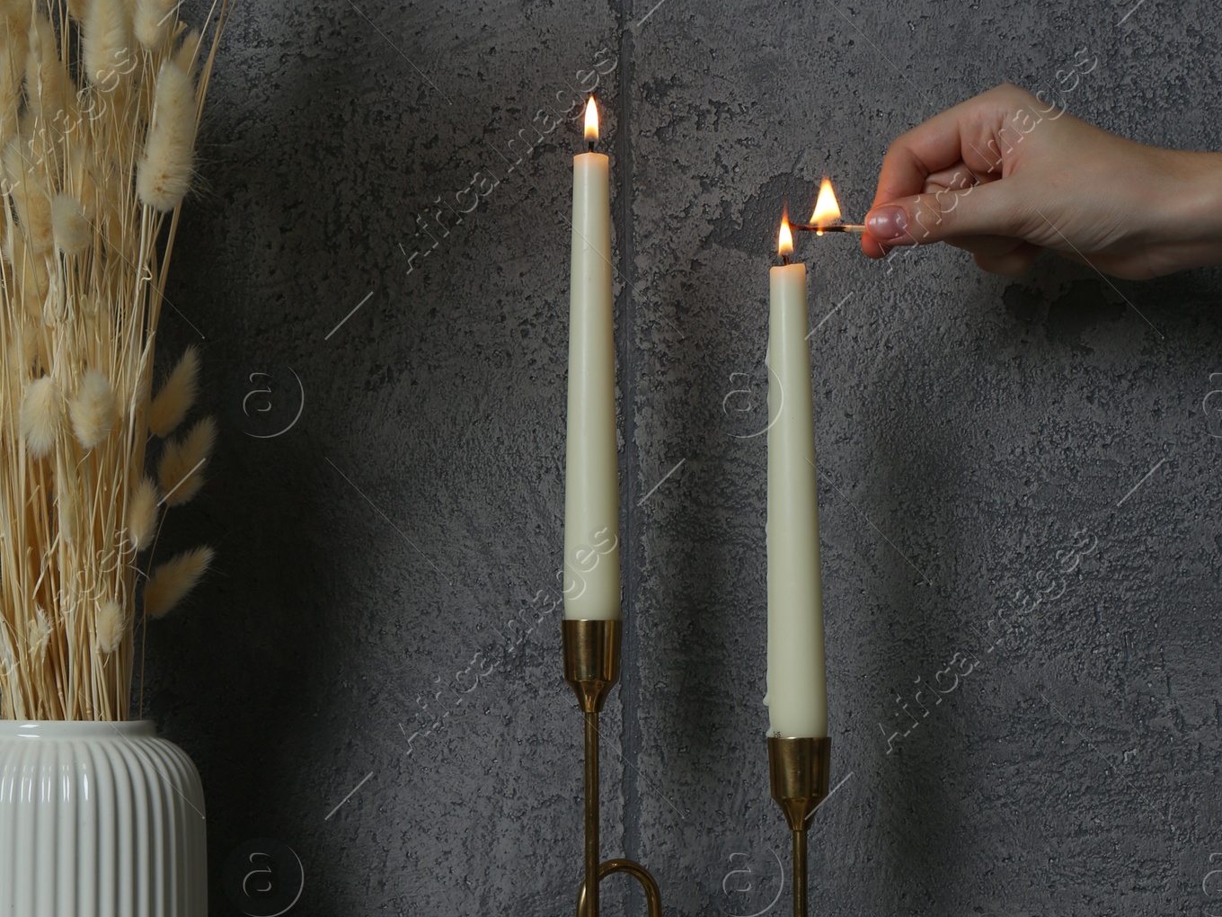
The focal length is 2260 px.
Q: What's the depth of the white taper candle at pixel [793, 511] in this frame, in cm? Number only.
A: 96.4
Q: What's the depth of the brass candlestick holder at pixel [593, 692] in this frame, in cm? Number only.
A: 99.8
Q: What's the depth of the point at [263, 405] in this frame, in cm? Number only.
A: 113.0
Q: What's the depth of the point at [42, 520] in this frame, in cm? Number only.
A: 97.8
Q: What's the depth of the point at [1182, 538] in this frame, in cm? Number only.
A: 111.3
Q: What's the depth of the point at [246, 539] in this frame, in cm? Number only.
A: 112.6
